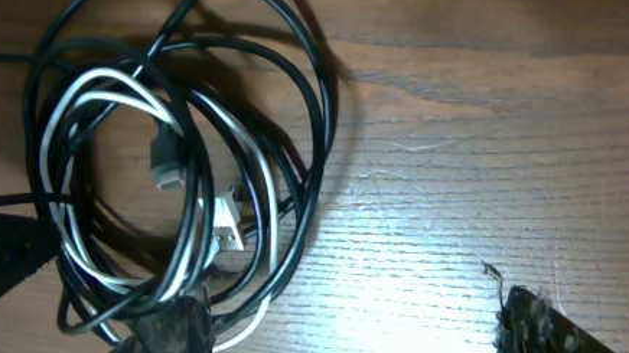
[request] Compute the depth of the surface at 283,103 in camera coordinates. Use centimetres. Reply in plain English.
[reply] The z-distance from the camera to the surface at 283,103 is 20 cm.
[request] Compute the depth of the surface at 212,69 in camera coordinates. Use centimetres. Reply in plain English.
[reply] The z-distance from the camera to the surface at 212,69 is 21 cm.
[request] Compute the depth of the surface at 88,5 in camera coordinates. Use centimetres. Reply in plain English.
[reply] The z-distance from the camera to the surface at 88,5 is 22 cm.
[request] Compute the depth of the surface at 511,123 in camera coordinates. Use centimetres. Reply in plain English.
[reply] The z-distance from the camera to the surface at 511,123 is 17 cm.
[request] Compute the depth of the surface at 357,211 in camera coordinates. Use centimetres. Reply in plain English.
[reply] The z-distance from the camera to the surface at 357,211 is 20 cm.
[request] Compute the depth of the surface at 453,130 in camera coordinates. Use centimetres. Reply in plain English.
[reply] The z-distance from the camera to the surface at 453,130 is 18 cm.
[request] the depth at the surface at 522,195? Use centimetres. Reply in plain English.
[reply] In this image, the depth of the surface at 522,195 is roughly 18 cm.
[request] The surface at 88,5 and the surface at 357,211: distance? Use centimetres. Reply in plain English.
[reply] The surface at 88,5 and the surface at 357,211 are 15 cm apart.
